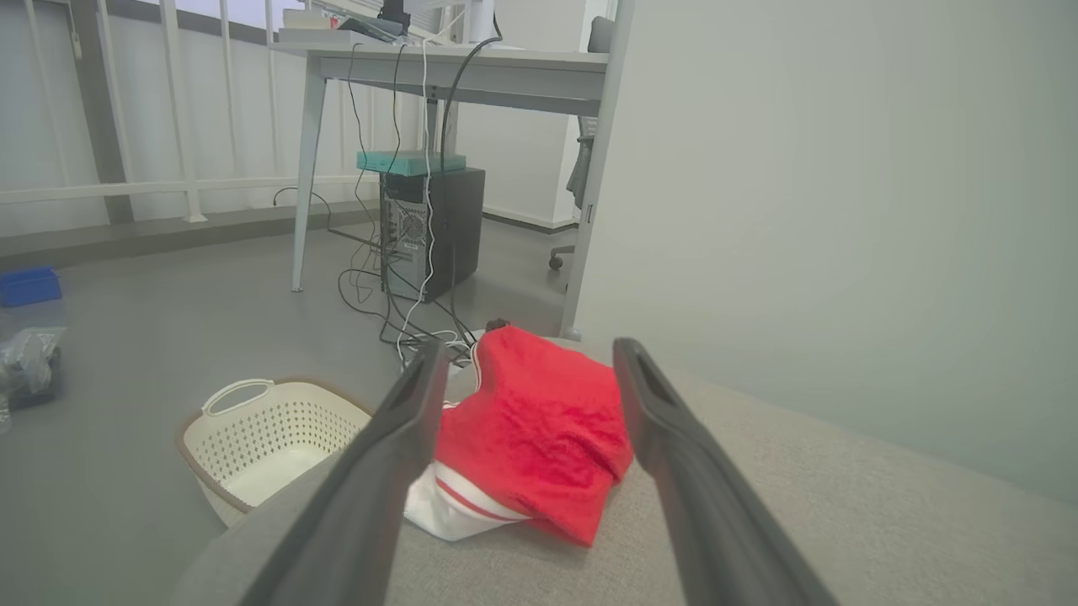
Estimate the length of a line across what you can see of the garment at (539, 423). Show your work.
Real size ≈ 14.1 cm
Edge pixels: (496, 528), (570, 348)
Size in the image = √((570 − 496)² + (528 − 348)²) = 195 px
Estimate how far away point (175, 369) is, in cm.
101.2
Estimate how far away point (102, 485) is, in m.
0.691
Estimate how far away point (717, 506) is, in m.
0.060
